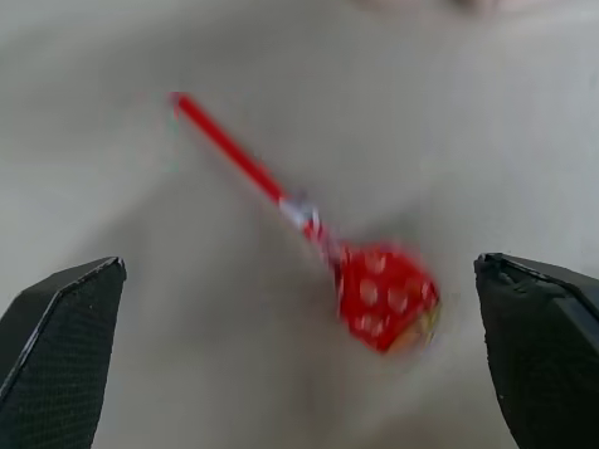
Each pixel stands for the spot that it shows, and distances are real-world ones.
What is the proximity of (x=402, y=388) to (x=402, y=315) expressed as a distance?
0.62 inches

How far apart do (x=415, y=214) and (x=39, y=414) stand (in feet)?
0.309

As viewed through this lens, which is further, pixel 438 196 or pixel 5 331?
pixel 438 196

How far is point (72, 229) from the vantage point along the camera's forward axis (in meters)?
0.116

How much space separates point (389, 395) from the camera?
0.107 meters

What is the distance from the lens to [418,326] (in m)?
0.109

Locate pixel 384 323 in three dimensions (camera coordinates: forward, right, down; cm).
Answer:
(10.8, 1.8, 2.1)

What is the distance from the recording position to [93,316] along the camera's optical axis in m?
0.084

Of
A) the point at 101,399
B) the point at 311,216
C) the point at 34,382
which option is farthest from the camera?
the point at 311,216

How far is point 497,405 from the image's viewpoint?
105mm

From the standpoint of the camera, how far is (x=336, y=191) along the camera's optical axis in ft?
0.410

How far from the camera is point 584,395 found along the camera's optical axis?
6.9cm

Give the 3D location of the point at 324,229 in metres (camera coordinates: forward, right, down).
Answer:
(0.121, 0.006, 0.001)

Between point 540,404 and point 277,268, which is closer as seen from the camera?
point 540,404

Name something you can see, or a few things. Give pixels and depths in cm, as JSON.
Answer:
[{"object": "red lollipop", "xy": [385, 294], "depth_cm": 11.0}]

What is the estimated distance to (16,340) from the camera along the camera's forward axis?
62 millimetres

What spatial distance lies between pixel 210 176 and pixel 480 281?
0.217 feet

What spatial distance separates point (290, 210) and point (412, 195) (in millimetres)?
32
